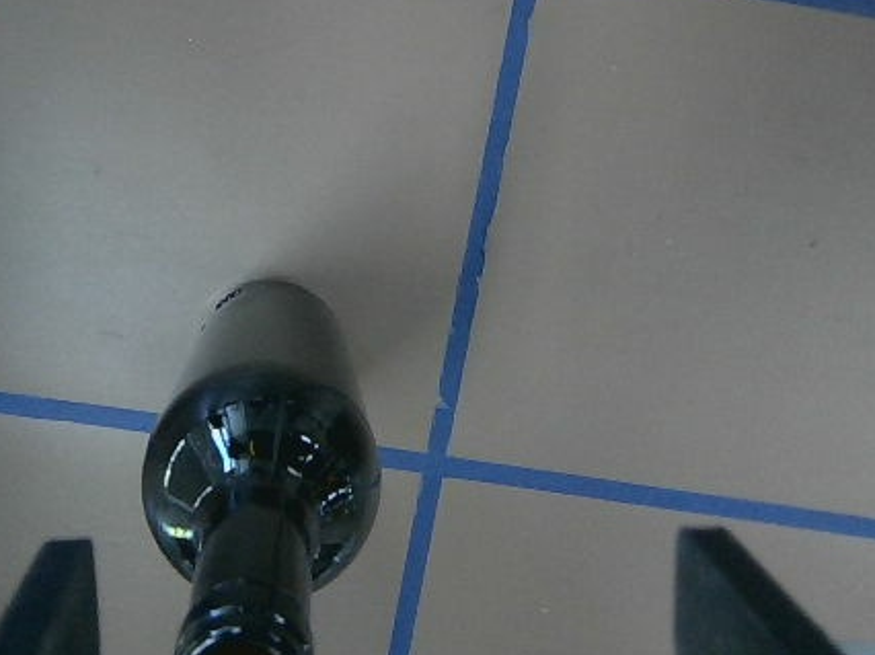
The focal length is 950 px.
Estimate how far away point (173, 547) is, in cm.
27.1
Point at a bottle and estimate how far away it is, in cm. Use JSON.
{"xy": [259, 460], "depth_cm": 26.4}
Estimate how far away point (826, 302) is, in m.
0.440
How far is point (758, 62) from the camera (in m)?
0.425
